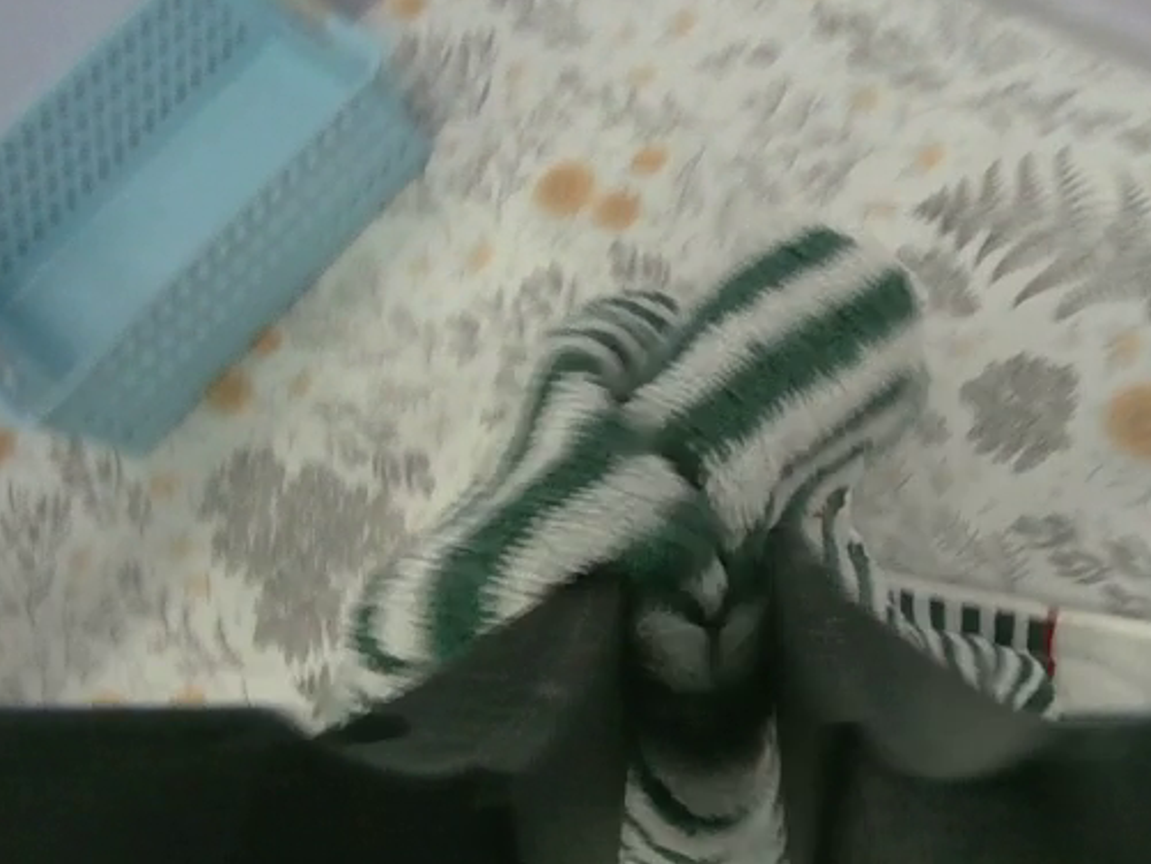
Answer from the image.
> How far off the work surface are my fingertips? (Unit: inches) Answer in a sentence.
I'd estimate 13.2 in.
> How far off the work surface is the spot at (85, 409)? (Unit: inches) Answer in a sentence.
It's 2.6 in up.
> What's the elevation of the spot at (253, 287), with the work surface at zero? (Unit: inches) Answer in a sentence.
Its height is 1.4 in.
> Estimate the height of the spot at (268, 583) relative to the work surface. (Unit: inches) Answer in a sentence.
It's 0.0 in up.
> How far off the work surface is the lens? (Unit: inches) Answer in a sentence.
The camera is at 18.8 in.
